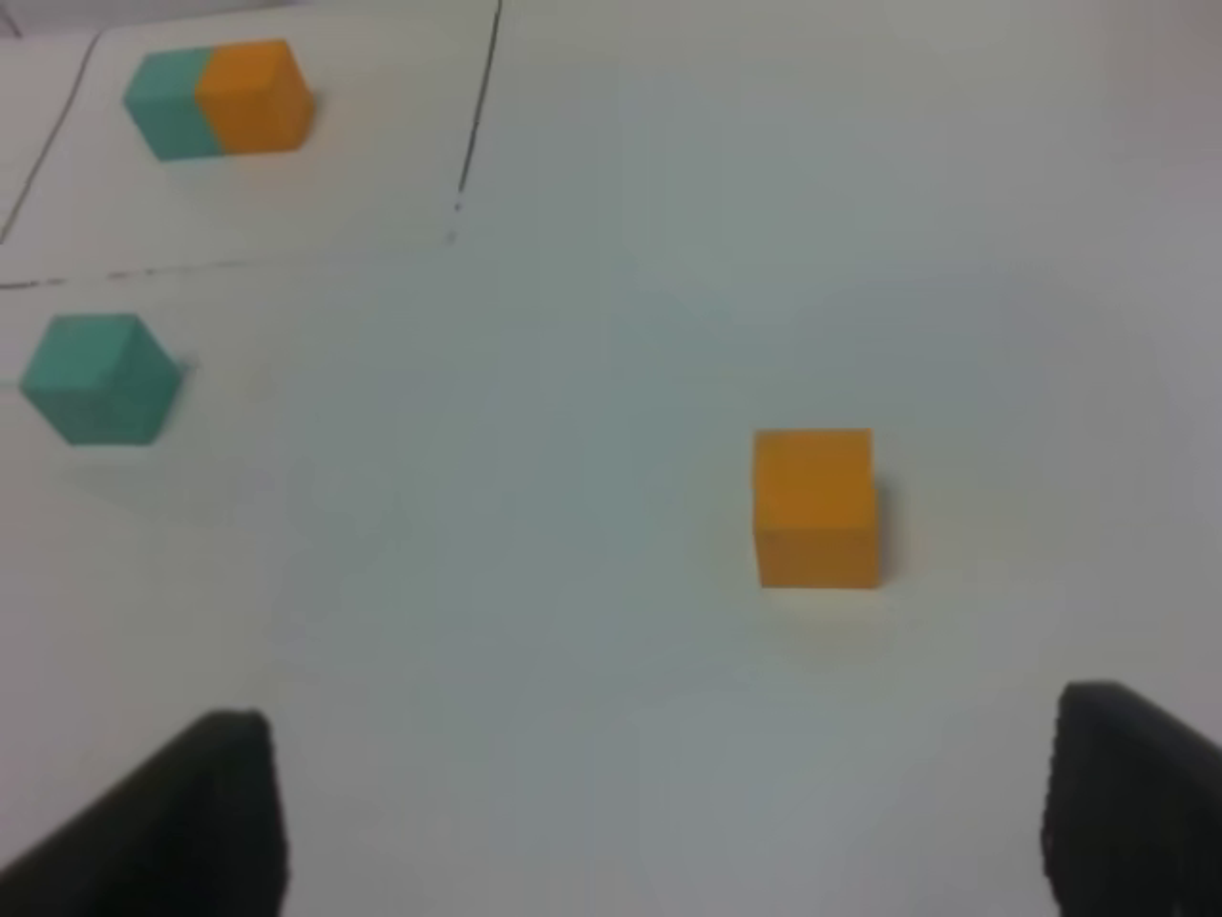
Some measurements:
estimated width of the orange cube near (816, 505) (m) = 0.039
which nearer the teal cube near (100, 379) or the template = teal cube
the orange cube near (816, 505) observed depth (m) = 0.377
